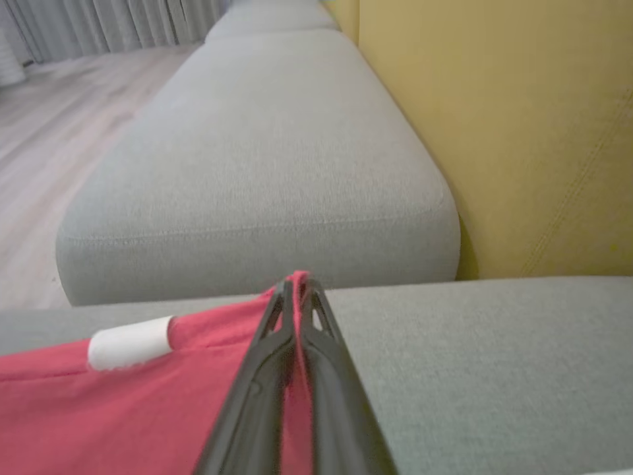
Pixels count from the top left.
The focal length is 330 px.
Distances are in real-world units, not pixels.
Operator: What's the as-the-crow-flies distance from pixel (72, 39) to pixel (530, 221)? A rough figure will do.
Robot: Approximately 153 inches.
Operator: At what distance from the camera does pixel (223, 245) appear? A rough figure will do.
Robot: Approximately 15 inches.
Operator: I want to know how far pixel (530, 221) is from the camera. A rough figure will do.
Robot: Approximately 15 inches.
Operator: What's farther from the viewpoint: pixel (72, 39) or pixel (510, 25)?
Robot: Pixel (72, 39).
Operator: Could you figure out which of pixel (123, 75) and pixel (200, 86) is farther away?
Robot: Pixel (123, 75).
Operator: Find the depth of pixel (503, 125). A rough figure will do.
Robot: Approximately 16 inches.
